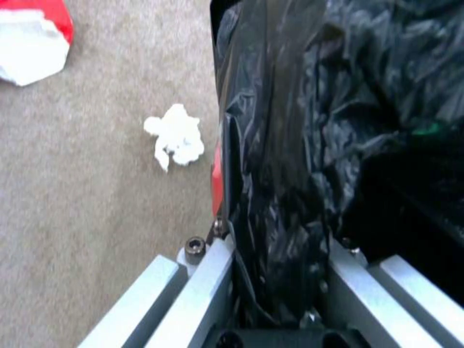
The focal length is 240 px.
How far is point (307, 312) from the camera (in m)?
0.11
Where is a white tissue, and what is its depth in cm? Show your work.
Pixel: (176, 135)
Edges: (155, 144), (198, 127)
Apparent size = sqrt((198 - 155)^2 + (144 - 127)^2) = 46 px
Physical size ≈ 7.0 cm
Distance = focal length * physical size / apparent size = 240 * 7.0 / 46 = 36.5 cm
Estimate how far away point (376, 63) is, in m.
0.09
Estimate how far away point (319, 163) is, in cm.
9.5
